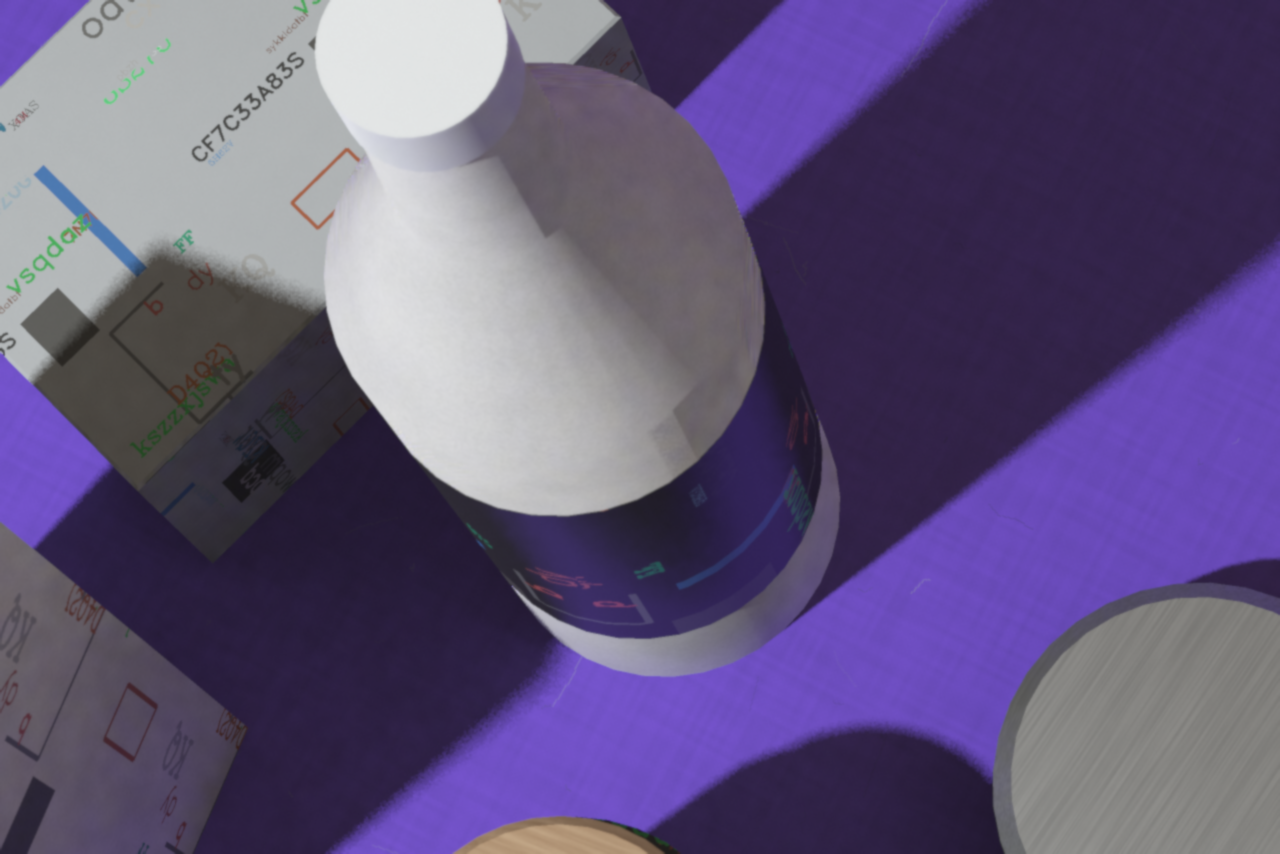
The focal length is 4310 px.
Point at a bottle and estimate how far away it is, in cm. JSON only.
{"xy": [573, 338], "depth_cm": 73.7}
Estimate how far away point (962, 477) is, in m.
0.94
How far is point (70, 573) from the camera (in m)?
0.96
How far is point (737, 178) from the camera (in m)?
0.97
